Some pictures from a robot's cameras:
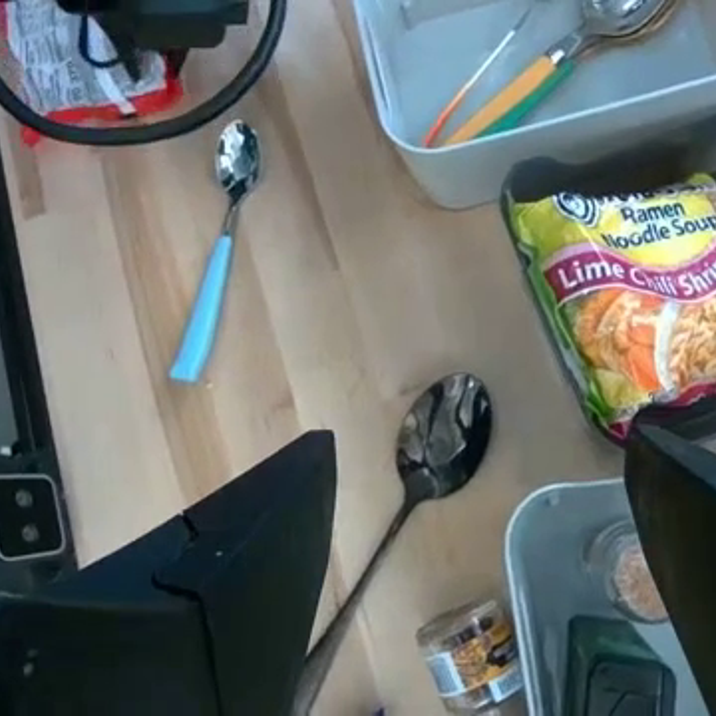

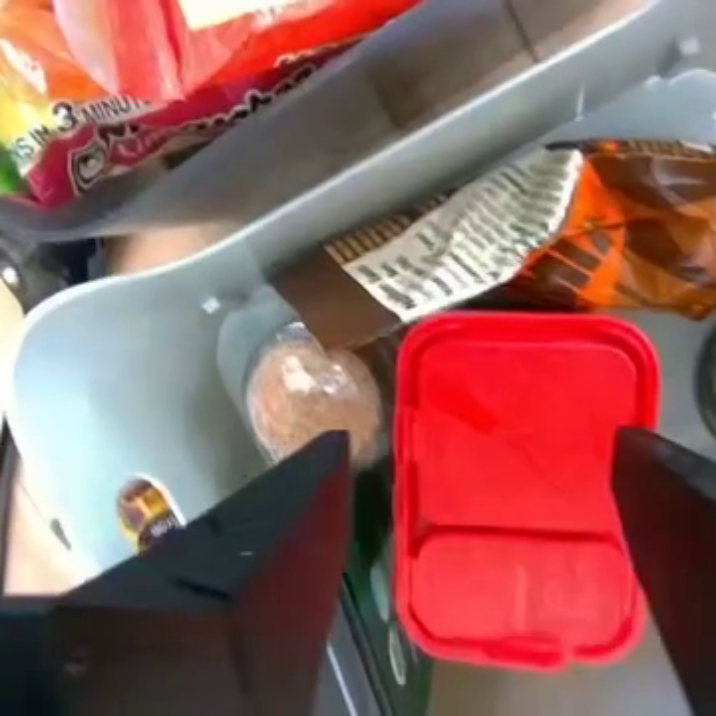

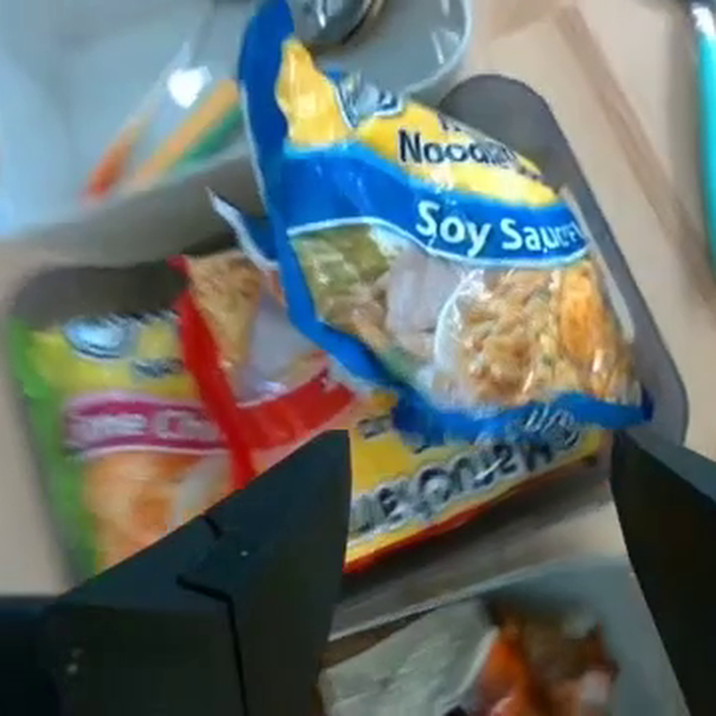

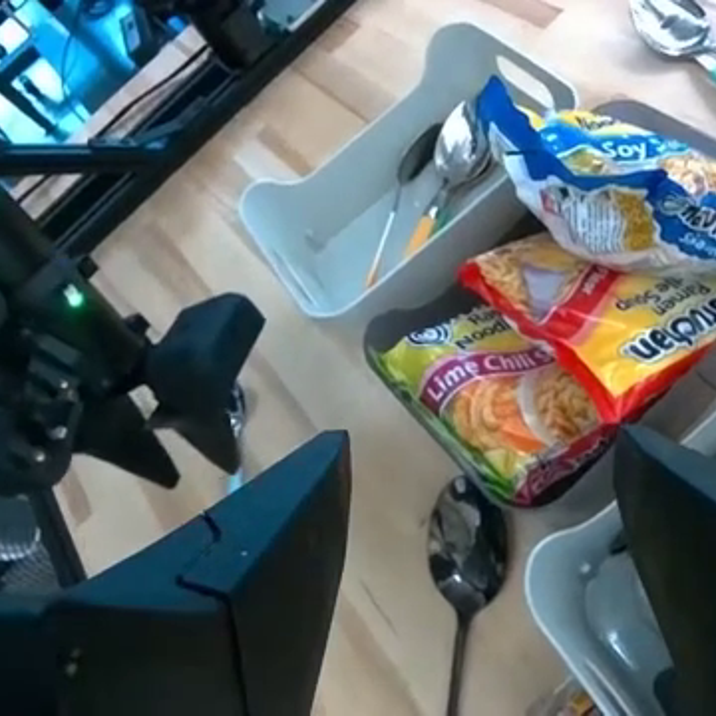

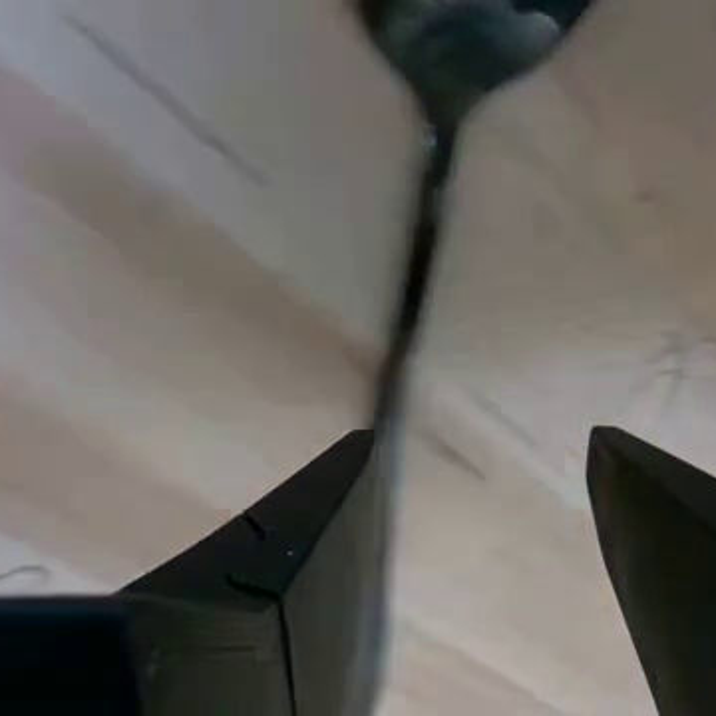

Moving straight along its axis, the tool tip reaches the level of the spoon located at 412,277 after 0.8 in.
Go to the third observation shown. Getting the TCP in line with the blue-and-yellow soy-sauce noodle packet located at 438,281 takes 0.4 in left and 0.7 in up.
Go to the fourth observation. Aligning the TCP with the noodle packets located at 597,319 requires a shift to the right.
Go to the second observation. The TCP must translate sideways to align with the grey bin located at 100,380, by 3.4 in left.
